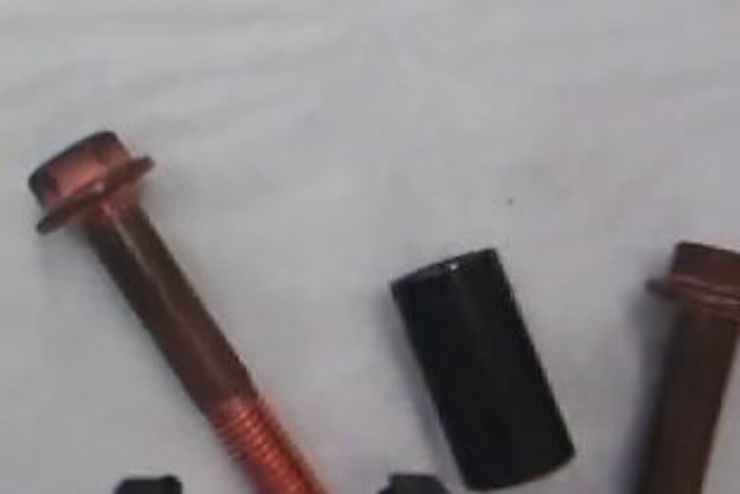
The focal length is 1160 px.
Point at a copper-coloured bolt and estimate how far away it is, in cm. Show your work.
Position in the image: (84, 184)
Edges: (62, 153), (315, 474)
Span in pixels = sqrt((315 - 62)**2 + (474 - 153)**2) = 409 px
Actual span ~ 6.3 cm
Depth = focal length * actual span / span in pixels = 1160 * 6.3 / 409 = 17.9 cm
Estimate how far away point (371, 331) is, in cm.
18.3
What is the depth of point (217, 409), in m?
0.175
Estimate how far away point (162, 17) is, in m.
0.184
